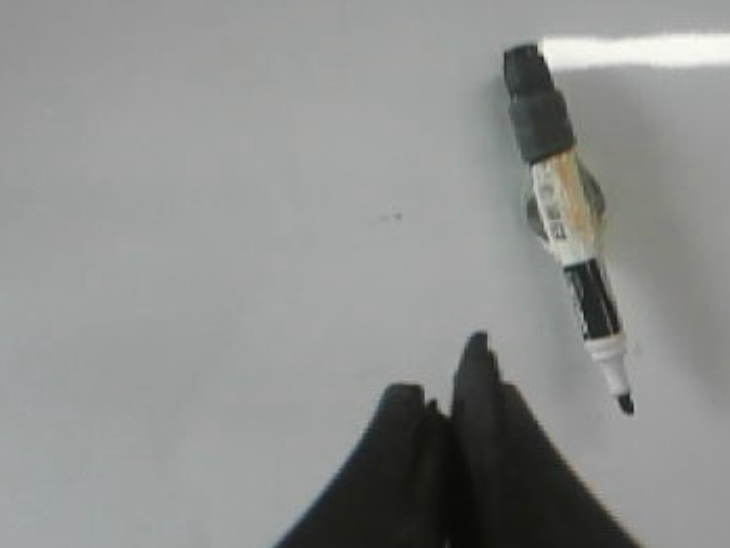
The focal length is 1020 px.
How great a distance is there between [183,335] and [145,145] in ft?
0.239

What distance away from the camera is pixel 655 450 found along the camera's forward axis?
1.272 ft

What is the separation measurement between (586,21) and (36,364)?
0.797ft

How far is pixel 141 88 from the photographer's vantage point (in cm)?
38.4

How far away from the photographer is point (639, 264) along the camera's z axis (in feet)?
1.238

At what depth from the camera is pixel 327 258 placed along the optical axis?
1.273 ft

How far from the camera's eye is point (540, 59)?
1.148ft

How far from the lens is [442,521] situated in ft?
0.348

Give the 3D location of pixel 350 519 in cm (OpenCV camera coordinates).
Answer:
(-0.1, 2.1, 9.0)

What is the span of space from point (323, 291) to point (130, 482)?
0.345 ft

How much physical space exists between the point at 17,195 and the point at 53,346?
58 mm

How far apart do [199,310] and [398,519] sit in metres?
0.313

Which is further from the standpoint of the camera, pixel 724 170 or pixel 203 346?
pixel 203 346

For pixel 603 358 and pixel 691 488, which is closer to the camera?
pixel 603 358

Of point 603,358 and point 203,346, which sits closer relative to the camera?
point 603,358

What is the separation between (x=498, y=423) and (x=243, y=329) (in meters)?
0.295

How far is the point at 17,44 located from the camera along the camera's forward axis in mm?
385

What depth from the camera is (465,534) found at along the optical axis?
0.106 meters

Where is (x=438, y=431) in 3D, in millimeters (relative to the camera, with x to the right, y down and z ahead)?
(8, 18, 115)

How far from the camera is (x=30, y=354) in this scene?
404 mm

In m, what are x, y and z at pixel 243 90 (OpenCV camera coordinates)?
(-0.044, -0.067, 0.380)
